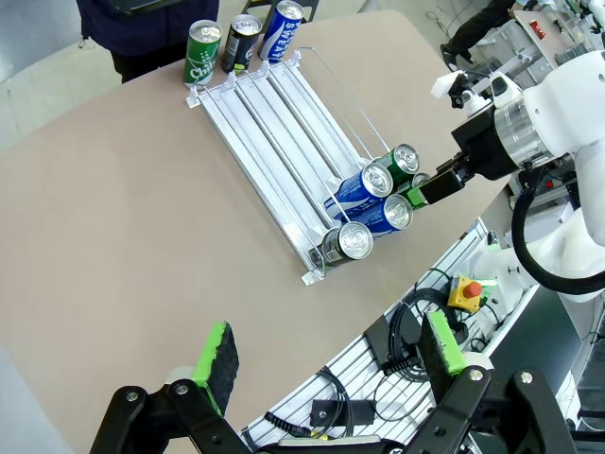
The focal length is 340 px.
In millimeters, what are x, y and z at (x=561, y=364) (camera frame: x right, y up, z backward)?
(894, -459, -870)

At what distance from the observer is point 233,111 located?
57.0cm

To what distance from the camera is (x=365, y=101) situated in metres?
0.692

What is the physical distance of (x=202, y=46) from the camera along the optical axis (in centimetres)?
45.2

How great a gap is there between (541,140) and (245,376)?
510 millimetres

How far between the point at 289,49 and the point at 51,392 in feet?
2.514

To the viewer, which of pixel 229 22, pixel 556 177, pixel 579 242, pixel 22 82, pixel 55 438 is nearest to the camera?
pixel 55 438

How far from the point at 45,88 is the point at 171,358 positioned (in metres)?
1.583

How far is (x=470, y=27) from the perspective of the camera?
200.5 centimetres

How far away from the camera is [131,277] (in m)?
0.461

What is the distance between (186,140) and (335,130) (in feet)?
0.912

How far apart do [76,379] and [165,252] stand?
0.246 metres

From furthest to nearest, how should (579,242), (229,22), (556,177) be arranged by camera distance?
1. (556,177)
2. (229,22)
3. (579,242)

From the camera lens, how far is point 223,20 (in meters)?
1.685

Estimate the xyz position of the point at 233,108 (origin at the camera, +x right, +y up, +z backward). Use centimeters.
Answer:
(-12.2, 21.6, -57.1)

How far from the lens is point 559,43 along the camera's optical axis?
65.75 inches

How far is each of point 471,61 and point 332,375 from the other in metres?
2.806

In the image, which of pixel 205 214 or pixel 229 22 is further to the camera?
pixel 229 22

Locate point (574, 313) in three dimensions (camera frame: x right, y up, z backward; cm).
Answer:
(247.7, -75.0, -234.9)

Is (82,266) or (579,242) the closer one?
(82,266)

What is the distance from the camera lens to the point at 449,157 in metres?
0.750

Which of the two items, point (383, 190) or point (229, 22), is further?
point (229, 22)

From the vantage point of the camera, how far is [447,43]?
7.963 feet
